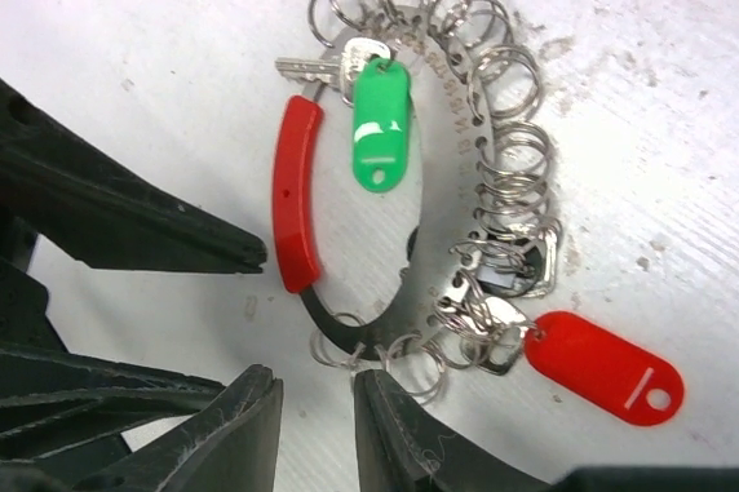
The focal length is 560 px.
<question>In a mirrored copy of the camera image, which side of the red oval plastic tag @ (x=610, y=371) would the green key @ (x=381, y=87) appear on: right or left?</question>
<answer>Right</answer>
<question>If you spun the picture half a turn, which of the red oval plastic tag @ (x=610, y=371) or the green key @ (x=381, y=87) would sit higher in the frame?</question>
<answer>The red oval plastic tag</answer>
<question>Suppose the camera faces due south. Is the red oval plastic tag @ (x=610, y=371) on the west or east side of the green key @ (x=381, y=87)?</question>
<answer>West</answer>
